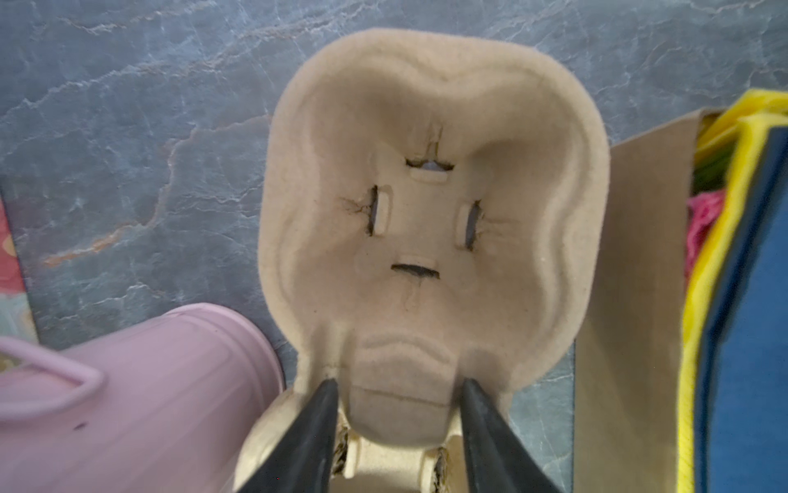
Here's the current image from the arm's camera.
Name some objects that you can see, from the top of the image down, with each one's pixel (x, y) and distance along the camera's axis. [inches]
1. pink cloth: [705, 208]; 2.9 in
2. pink mug: [169, 402]; 3.8 in

